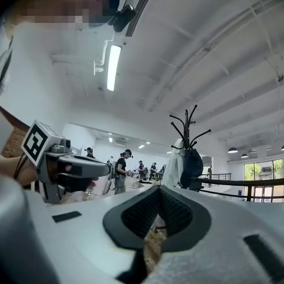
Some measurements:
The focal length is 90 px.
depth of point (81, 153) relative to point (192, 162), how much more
roughly 4.43 m
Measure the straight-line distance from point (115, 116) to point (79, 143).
roughly 3.02 m
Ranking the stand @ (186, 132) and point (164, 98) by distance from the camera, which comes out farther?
point (164, 98)
